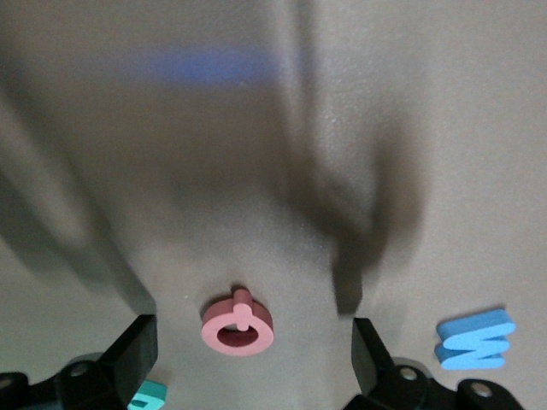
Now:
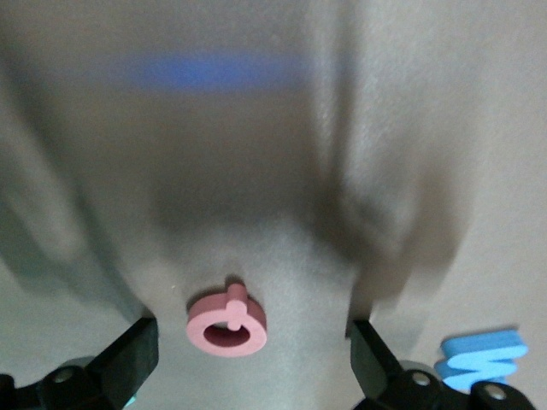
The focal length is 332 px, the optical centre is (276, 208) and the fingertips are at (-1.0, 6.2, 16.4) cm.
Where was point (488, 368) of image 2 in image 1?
[482, 347]
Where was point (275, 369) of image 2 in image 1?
[286, 364]
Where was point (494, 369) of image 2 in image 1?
[488, 347]
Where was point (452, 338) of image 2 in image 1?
[445, 322]
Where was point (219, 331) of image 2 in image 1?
[231, 333]
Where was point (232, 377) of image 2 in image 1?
[246, 375]
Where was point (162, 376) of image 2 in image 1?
[185, 378]
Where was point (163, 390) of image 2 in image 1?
[188, 392]
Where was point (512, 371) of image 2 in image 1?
[506, 347]
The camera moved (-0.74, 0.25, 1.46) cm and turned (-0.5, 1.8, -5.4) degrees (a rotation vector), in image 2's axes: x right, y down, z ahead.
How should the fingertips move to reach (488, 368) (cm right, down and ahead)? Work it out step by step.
In image 1: (482, 347)
Lens distortion: small
Corrected for the turn = (482, 347) rotated by (0.5, -1.8, 5.4) degrees = (454, 359)
Parallax in x = 454 - 488 = -34 px
Pixels from centre = 454 - 276 = 178 px
Depth = (focal length * move right - pixels from centre * move ahead) / parallax = (332 * (-0.74) - 178 * 1.46) / (-34) = (-245.68 - 259.88) / (-34) = -505.56 / (-34) = 14.9 cm
Right of the camera = (x - centre x) * depth / focal length = (488 - 276) * 14.9 / 332 = 9.5 cm
Down from the camera = (y - centre y) * depth / focal length = (368 - 208) * 14.9 / 332 = 7.2 cm
Offset = (right, down, depth) - fingertips = (9.5, 7.2, 14.9) - (-1.0, 6.2, 16.4) = (10.5, 1.0, -1.5) cm
Is that point where the fingertips would close? no
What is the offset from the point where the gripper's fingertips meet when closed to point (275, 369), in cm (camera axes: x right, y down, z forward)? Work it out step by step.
In image 1: (286, 364)
Lens distortion: small
Corrected for the turn = (286, 364) rotated by (0.5, -1.8, 5.4) degrees = (261, 360)
Parallax in x = 261 - 275 = -14 px
Pixels from centre = 261 - 276 = -15 px
Depth = (focal length * move right - pixels from centre * move ahead) / parallax = (332 * (-0.74) - (-15) * 1.46) / (-14) = (-245.68 - (-21.9)) / (-14) = -223.78 / (-14) = 16.0 cm
Right of the camera = (x - centre x) * depth / focal length = (275 - 276) * 16.0 / 332 = 0.0 cm
Down from the camera = (y - centre y) * depth / focal length = (369 - 208) * 16.0 / 332 = 7.8 cm
Offset = (right, down, depth) - fingertips = (0.0, 7.8, 16.0) - (-1.0, 6.2, 16.4) = (1.0, 1.6, -0.4) cm
Is that point where the fingertips would close? maybe
